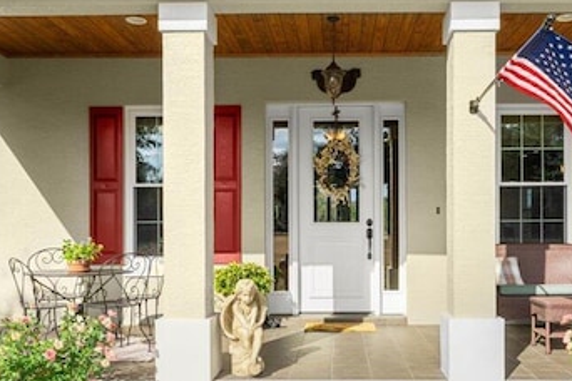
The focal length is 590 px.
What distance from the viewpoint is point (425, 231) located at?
6.51 m

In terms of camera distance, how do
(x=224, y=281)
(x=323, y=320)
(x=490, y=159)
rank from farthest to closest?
(x=323, y=320), (x=224, y=281), (x=490, y=159)

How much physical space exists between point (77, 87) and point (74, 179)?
3.44ft

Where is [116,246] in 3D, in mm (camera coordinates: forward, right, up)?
(6849, -1915, -650)

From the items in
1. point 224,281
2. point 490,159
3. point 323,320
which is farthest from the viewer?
point 323,320

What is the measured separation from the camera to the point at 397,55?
21.8ft

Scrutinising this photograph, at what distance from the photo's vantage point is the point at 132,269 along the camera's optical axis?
601 cm

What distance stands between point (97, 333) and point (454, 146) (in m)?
2.77

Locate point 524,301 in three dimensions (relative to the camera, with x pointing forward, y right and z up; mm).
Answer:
(5561, 2347, -1093)

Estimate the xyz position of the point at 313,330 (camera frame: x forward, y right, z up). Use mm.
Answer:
(6011, 293, -1451)

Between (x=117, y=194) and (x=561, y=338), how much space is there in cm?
496

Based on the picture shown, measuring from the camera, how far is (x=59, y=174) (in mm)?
6936

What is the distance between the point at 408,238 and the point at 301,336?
67.7 inches

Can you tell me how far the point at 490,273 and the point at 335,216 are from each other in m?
2.84

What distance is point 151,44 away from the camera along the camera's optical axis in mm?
6441

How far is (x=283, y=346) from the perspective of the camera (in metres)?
5.29

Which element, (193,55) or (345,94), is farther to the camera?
(345,94)

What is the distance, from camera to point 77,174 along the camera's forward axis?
6.93 meters

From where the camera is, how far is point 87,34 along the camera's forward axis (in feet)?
20.0

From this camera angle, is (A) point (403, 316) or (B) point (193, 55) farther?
(A) point (403, 316)

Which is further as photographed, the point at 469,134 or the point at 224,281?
the point at 224,281

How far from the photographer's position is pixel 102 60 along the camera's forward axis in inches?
275

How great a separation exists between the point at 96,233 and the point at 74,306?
1067 millimetres
